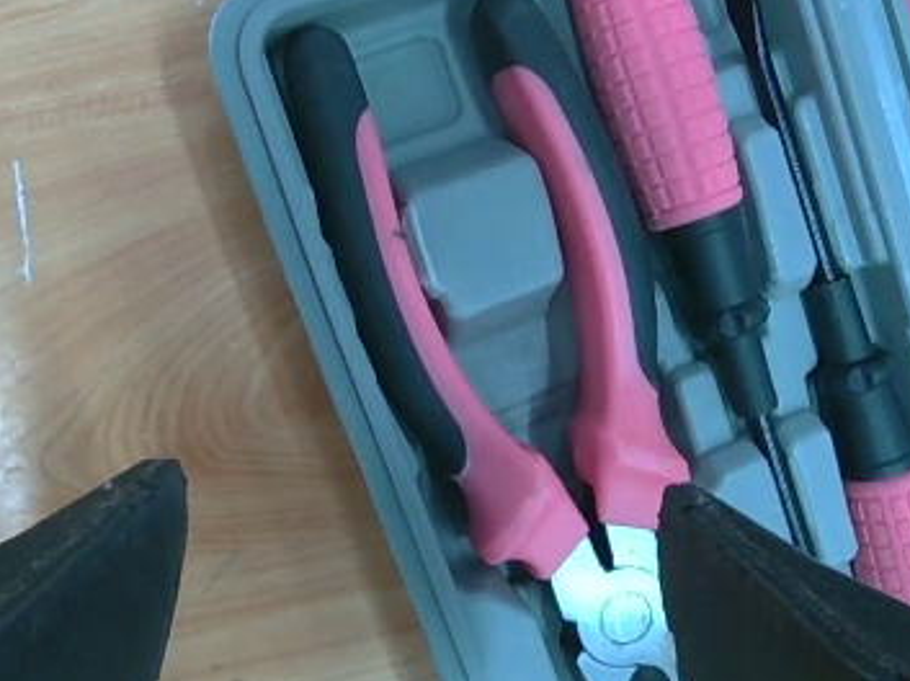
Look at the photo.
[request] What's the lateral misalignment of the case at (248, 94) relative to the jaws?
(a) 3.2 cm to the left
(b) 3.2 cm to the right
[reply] a
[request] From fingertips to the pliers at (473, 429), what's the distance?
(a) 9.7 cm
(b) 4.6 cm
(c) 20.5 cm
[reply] b
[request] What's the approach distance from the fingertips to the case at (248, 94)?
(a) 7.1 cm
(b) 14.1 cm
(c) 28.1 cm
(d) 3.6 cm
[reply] a
